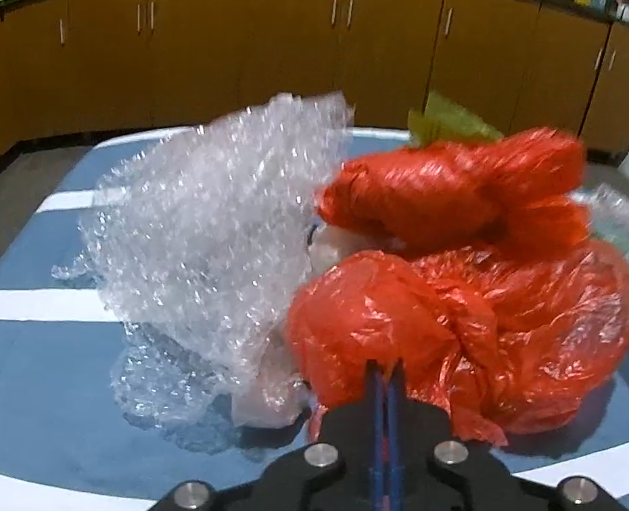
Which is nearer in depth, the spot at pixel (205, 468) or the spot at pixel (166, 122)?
the spot at pixel (205, 468)
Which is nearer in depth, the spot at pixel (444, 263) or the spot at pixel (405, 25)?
the spot at pixel (444, 263)
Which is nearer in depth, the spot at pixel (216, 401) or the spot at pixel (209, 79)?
the spot at pixel (216, 401)
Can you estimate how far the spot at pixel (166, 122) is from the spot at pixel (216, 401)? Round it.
about 5 feet
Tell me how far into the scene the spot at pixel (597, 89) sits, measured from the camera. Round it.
about 5 feet
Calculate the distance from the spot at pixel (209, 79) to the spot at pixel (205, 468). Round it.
about 5 feet
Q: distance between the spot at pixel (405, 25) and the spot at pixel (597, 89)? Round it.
about 3 feet
